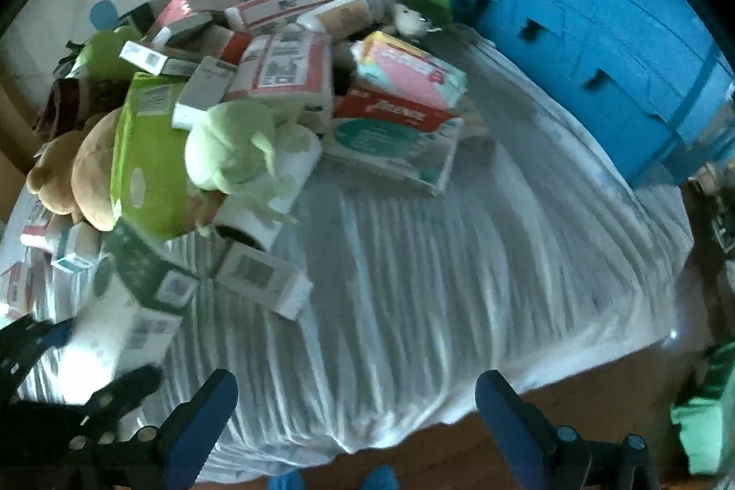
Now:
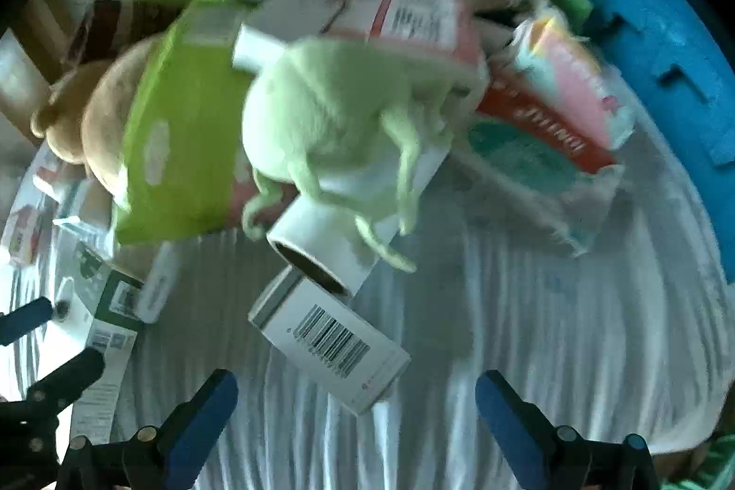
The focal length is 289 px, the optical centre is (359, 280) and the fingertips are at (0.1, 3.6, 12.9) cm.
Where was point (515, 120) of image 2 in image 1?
[367, 114]
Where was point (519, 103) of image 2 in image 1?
[370, 101]
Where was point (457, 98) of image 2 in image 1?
[315, 113]
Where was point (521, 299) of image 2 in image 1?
[392, 231]
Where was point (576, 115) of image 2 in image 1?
[412, 94]
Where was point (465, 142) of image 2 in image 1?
[333, 140]
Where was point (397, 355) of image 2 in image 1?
[305, 282]
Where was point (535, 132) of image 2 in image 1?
[384, 117]
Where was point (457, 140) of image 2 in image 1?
[326, 140]
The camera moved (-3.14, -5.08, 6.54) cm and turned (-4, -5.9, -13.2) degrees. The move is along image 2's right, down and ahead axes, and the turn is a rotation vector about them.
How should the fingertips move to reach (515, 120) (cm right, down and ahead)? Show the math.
Match in image 1: (367, 114)
Lens distortion: too large to triangulate
Depth ≈ 13.5 cm
Right of the camera ≈ 9.3 cm
Down from the camera ≈ -9.5 cm
Offset = (right, down, depth) - fingertips = (9.3, -9.5, 13.5) - (0.1, 3.6, 12.9) = (9.2, -13.1, 0.6) cm
Between the fingers? no
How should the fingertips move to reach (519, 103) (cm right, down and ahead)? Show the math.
Match in image 1: (370, 101)
Lens distortion: too large to triangulate
Depth ≈ 13.3 cm
Right of the camera ≈ 9.8 cm
Down from the camera ≈ -10.9 cm
Offset = (right, down, depth) - fingertips = (9.8, -10.9, 13.3) - (0.1, 3.6, 12.9) = (9.7, -14.5, 0.4) cm
Between the fingers? no
